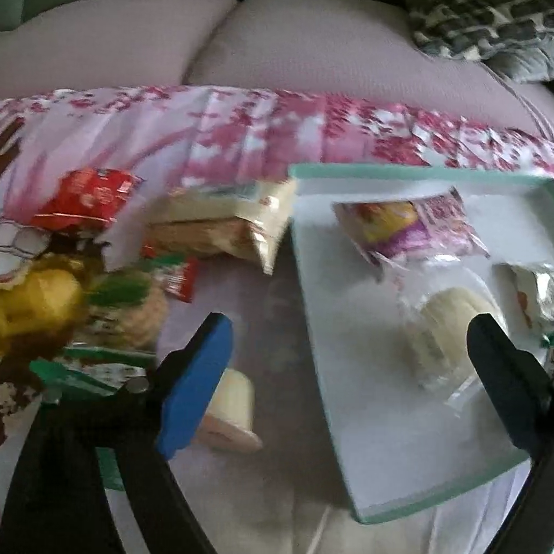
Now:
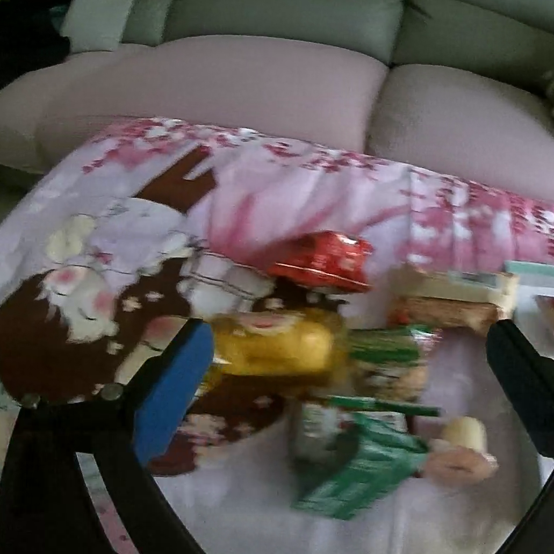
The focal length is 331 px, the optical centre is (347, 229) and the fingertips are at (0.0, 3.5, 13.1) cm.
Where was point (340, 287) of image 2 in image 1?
[93, 227]
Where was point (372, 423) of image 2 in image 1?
[75, 376]
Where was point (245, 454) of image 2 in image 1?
[29, 419]
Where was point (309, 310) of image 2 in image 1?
[57, 258]
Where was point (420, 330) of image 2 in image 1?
[165, 262]
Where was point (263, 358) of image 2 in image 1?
[16, 314]
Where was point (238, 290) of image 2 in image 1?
[22, 252]
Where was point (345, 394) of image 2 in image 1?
[83, 345]
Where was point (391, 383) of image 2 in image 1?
[110, 328]
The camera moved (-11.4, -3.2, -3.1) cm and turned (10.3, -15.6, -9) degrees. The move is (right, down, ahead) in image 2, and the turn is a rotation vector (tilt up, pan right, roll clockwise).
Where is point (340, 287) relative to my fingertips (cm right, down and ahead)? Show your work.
In image 1: (93, 227)
Lens distortion: too large to triangulate
Depth ≈ 23.6 cm
Right of the camera = (x - centre x) · depth / focal length = (340 - 347) · 23.6 / 331 = -0.5 cm
Down from the camera = (y - centre y) · depth / focal length = (287 - 229) · 23.6 / 331 = 4.1 cm
Offset = (right, down, depth) - fingertips = (-0.5, 4.1, 23.6) - (0.0, 3.5, 13.1) = (-0.5, 0.6, 10.5) cm
Between the fingers? no
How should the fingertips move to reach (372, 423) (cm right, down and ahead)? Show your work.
In image 1: (75, 376)
Lens distortion: too large to triangulate
Depth ≈ 14.0 cm
Right of the camera ≈ 1.2 cm
Down from the camera ≈ 9.4 cm
Offset = (right, down, depth) - fingertips = (1.2, 9.4, 14.0) - (0.0, 3.5, 13.1) = (1.2, 5.9, 0.9) cm
Between the fingers? no
